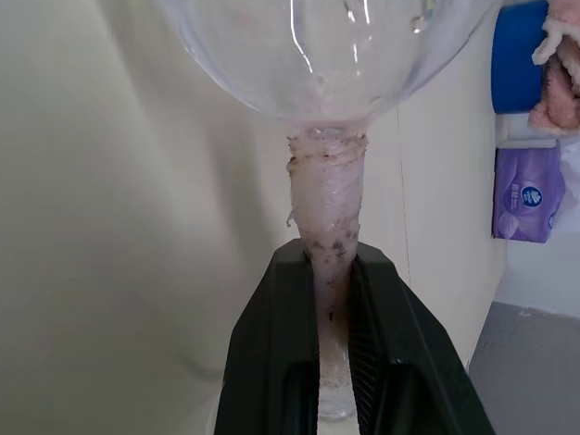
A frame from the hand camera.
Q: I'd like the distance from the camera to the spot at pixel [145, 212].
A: 8.3 centimeters
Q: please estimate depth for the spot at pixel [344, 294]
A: 8.1 centimeters
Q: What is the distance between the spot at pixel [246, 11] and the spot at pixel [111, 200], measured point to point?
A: 4.7 centimeters
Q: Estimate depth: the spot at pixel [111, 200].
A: 7.7 centimeters
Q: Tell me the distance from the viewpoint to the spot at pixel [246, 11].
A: 6.7 centimeters
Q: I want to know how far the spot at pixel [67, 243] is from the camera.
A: 7.1 centimeters
